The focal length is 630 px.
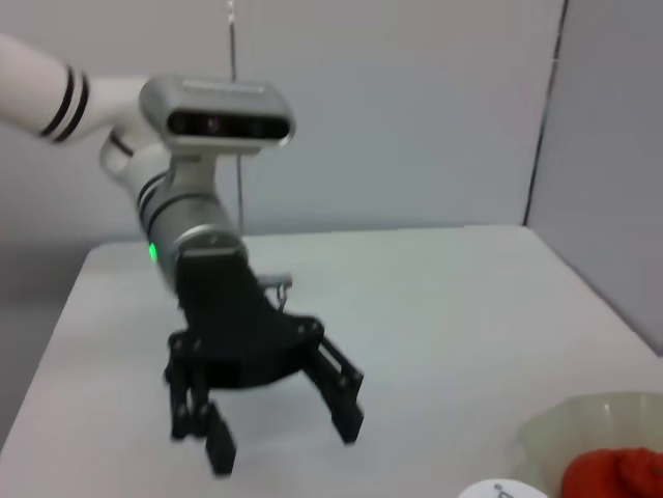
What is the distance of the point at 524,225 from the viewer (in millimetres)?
907

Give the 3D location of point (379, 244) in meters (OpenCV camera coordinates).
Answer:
(0.055, -0.008, 0.832)

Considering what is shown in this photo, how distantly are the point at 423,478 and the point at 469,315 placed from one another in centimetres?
24.1

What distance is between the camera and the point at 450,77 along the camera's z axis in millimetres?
802

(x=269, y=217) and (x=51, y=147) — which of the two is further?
(x=269, y=217)

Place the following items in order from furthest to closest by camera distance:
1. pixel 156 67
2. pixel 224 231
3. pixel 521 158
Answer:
1. pixel 521 158
2. pixel 156 67
3. pixel 224 231

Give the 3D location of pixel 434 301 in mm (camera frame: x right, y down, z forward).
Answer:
(108, 57, 708)

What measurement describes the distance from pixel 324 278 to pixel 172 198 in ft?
1.043

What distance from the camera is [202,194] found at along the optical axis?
465 mm

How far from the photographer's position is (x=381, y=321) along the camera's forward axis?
0.669 m

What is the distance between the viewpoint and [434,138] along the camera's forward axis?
0.837 meters

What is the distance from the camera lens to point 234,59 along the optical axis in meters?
0.766

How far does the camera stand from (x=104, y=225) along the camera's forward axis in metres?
0.828

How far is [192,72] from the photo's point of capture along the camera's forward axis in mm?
769

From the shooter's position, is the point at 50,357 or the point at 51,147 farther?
the point at 51,147

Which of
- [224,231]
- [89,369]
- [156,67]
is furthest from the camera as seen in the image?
[156,67]

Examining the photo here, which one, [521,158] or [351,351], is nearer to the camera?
[351,351]

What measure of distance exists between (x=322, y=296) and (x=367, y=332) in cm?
8.4

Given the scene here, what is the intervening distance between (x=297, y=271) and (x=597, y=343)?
341mm

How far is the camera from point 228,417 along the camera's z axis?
1.748ft

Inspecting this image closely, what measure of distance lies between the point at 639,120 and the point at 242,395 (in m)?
0.479

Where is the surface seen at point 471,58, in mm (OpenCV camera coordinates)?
(168, -241, 794)

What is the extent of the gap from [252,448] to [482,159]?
0.525 metres
